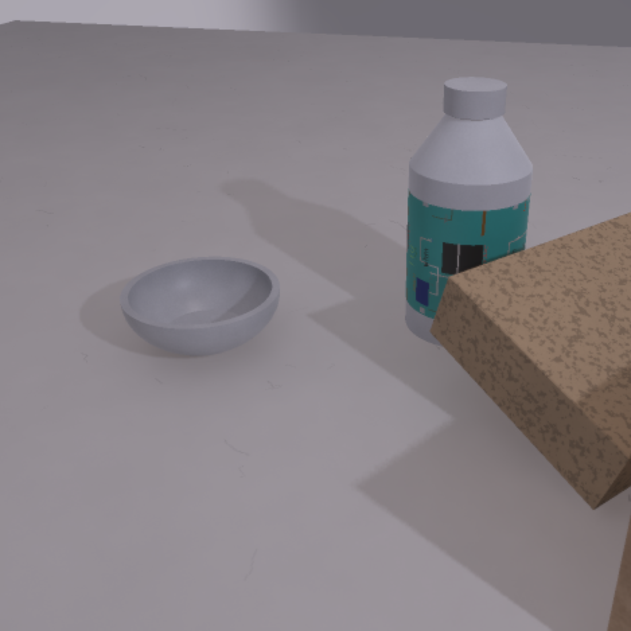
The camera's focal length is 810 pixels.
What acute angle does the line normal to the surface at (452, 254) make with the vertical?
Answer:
about 90 degrees
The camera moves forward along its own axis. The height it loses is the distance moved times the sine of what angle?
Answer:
about 29 degrees
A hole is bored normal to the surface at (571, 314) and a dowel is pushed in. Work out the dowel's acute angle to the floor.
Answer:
about 71 degrees
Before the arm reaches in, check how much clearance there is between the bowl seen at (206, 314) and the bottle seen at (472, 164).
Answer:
about 2.7 inches
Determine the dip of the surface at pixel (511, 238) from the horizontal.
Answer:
about 90 degrees
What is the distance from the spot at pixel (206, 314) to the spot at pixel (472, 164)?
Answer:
about 6.6 inches
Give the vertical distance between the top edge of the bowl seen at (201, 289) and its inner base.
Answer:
about 0.9 inches
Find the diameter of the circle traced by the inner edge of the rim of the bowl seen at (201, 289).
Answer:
about 2.9 inches
